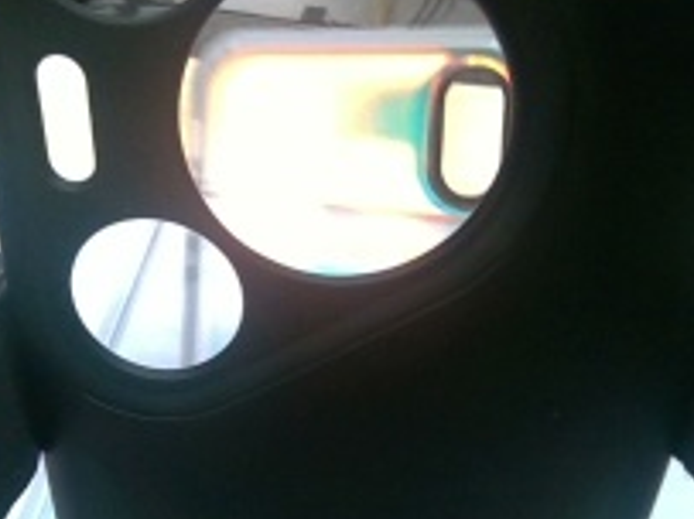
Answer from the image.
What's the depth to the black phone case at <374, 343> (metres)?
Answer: 0.083 meters
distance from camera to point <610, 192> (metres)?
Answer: 0.079 meters
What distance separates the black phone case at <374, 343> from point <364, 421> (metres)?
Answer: 0.010 meters
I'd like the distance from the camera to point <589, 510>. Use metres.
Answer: 0.091 meters
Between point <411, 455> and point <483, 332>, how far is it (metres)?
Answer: 0.017 meters
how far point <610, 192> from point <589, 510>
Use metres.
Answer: 0.040 meters
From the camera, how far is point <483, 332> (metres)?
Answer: 0.084 meters
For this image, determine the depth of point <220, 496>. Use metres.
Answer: 0.088 meters
